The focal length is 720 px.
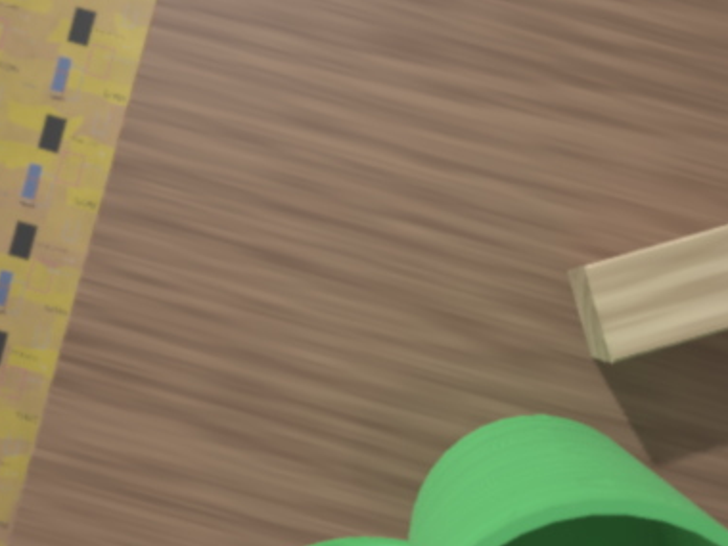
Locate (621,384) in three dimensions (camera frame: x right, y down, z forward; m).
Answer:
(0.087, 0.038, 0.236)

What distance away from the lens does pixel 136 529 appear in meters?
0.250

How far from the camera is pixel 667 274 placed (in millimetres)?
207

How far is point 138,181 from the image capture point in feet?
0.839

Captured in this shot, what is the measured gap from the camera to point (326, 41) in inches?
9.89

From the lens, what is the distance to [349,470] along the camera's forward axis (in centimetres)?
24.4

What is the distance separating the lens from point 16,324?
4.002 feet

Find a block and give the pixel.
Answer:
(686, 288)

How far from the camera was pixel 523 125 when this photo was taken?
243 mm

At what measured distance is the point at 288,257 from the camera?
9.82 inches
